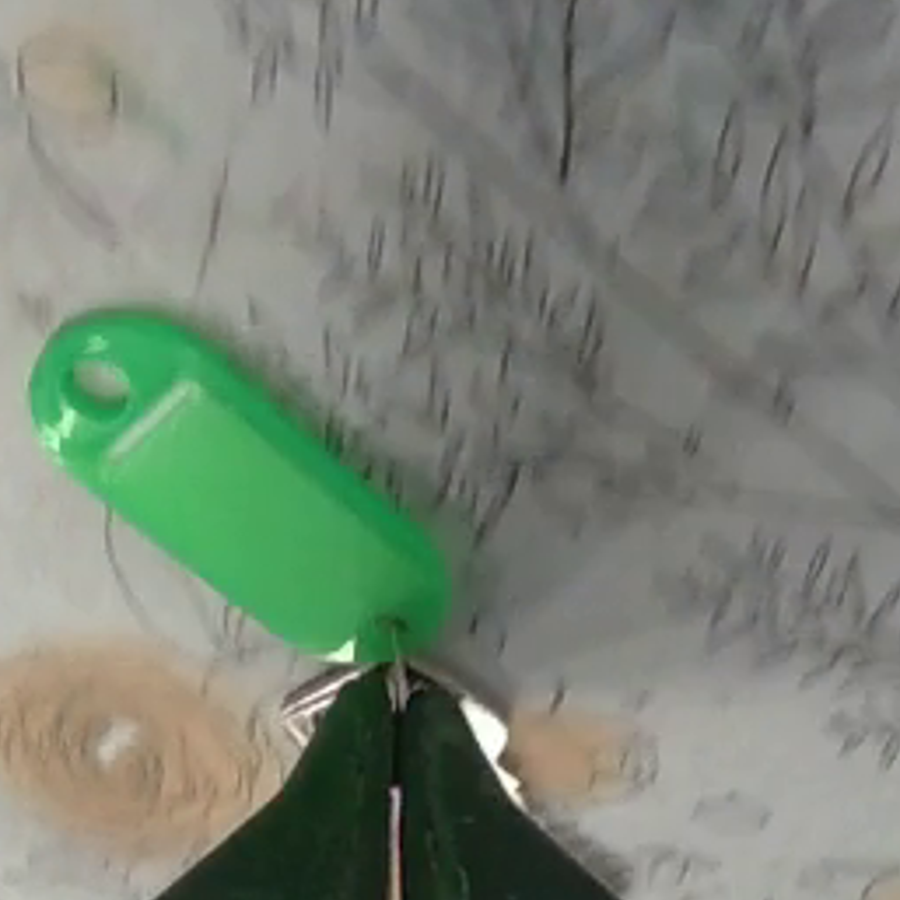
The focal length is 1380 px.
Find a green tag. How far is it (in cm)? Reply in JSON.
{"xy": [141, 407], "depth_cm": 13.0}
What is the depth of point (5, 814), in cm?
18.4
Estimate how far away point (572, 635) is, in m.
0.146
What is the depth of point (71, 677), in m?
0.163
